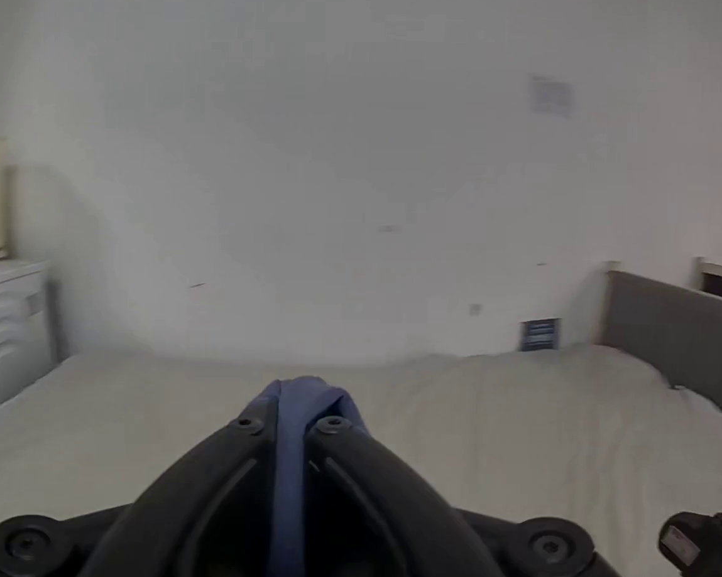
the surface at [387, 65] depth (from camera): 107 centimeters
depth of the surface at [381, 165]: 114 centimeters
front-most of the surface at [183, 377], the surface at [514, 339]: the surface at [183, 377]
